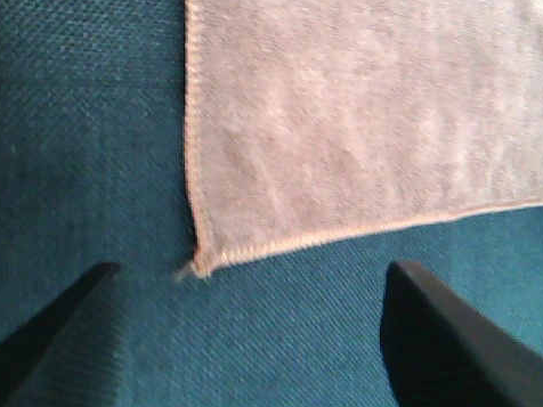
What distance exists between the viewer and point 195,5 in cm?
17.1

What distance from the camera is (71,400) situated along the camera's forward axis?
0.089 metres

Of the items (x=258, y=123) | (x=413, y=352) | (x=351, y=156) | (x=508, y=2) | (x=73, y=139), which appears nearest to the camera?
(x=413, y=352)

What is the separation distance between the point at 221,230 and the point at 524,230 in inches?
8.22

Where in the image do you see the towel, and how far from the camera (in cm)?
[394, 78], 23.6 cm

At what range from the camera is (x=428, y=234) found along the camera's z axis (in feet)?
0.871

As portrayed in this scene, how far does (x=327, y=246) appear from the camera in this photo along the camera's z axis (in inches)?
8.80

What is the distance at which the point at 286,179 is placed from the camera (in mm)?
203

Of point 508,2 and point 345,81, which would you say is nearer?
point 345,81

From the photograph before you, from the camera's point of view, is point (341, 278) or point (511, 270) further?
point (511, 270)

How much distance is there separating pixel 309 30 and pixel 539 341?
0.249 meters

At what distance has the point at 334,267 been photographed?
0.226 m

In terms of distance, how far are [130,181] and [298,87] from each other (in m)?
0.073

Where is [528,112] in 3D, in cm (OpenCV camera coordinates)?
(14.1, -5.0, 31.2)

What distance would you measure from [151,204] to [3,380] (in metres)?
0.098

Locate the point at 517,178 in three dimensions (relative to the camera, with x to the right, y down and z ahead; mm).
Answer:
(133, -14, 312)

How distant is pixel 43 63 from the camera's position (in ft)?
0.475

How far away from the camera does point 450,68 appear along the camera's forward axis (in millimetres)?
261
